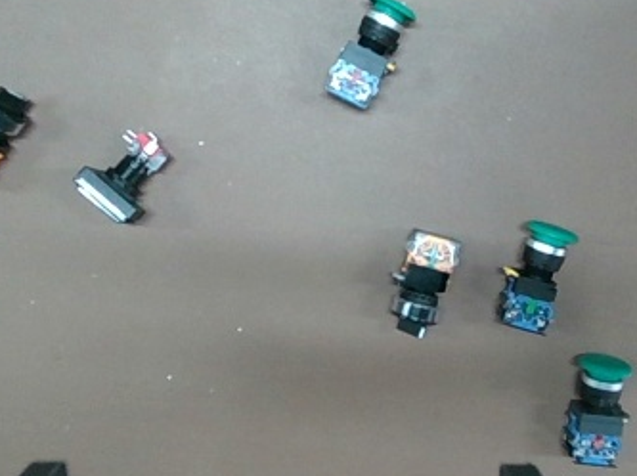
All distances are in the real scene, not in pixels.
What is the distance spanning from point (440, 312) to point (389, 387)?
6.9 cm

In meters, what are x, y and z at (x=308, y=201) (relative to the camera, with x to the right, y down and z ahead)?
(-0.007, -0.027, 0.549)

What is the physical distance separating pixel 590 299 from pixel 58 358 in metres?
0.41

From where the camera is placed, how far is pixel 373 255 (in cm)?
55.2

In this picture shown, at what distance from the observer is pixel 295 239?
553 millimetres

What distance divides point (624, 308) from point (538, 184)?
0.11m

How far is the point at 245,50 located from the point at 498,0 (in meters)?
0.19

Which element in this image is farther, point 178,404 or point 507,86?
point 178,404

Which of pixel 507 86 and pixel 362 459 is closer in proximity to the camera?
pixel 507 86

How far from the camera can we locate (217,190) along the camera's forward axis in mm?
551

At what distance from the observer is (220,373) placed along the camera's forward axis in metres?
0.57

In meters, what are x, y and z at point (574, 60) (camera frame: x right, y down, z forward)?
(0.185, -0.129, 0.530)

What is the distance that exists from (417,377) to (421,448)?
5.6 cm

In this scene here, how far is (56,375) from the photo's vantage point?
0.57 m

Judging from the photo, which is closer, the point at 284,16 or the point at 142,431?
the point at 284,16

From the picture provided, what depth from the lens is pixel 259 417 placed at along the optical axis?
0.57 meters

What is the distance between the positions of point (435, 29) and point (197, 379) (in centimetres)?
31.6

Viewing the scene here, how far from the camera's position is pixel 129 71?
543 millimetres

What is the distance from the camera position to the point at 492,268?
55.0cm

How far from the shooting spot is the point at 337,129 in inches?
21.34

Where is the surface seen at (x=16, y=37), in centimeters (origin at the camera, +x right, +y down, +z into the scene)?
(-22.4, -14.9, 54.2)
